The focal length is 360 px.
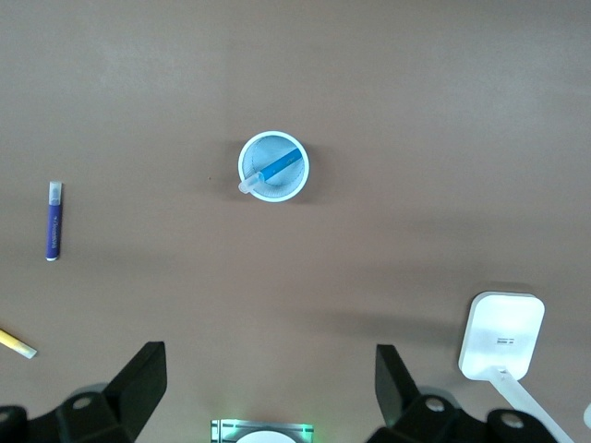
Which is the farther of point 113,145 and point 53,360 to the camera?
point 53,360

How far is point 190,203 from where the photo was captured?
22.37 inches

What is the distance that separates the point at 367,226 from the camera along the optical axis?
578 millimetres

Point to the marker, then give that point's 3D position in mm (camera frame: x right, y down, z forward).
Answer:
(272, 169), at (-34, -73, 485)

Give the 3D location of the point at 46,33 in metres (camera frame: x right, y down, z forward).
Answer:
(-0.357, -0.269, 0.504)

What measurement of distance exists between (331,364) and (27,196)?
583 mm

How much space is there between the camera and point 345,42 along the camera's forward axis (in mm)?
506

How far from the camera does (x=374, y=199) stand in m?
0.566

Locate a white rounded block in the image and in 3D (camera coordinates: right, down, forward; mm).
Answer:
(502, 334), at (352, 192, 608)

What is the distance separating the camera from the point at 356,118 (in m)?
0.534

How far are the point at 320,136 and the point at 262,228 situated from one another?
0.172m

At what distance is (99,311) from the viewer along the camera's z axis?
0.619 meters

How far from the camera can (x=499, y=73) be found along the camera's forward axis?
1.694 feet

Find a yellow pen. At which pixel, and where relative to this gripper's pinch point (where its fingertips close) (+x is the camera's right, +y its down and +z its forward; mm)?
[18, 343], offset (-485, 155, 464)

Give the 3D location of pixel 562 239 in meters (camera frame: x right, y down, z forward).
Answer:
(0.436, 0.027, 0.582)

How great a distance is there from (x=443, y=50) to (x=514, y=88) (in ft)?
0.398

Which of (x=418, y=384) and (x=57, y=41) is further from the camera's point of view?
(x=418, y=384)

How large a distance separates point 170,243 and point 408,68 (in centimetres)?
45.6

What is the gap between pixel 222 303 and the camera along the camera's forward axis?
0.614 m

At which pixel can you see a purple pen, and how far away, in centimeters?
(54, 234), 57.2 centimeters

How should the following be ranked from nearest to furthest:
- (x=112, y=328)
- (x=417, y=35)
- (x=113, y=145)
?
(x=417, y=35) → (x=113, y=145) → (x=112, y=328)
